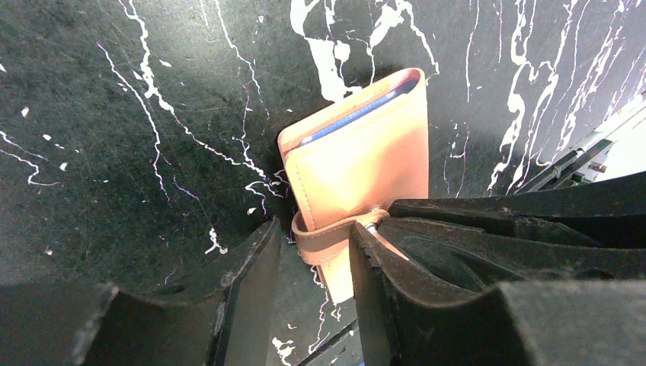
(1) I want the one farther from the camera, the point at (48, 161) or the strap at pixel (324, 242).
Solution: The strap at pixel (324, 242).
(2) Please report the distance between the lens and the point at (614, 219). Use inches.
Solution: 3.9 in.
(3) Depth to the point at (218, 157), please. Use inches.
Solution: 4.7 in.
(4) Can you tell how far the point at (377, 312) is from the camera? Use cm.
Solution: 7.9 cm.
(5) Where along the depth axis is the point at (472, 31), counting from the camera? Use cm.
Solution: 16.7 cm.
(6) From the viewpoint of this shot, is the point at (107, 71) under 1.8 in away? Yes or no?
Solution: No.
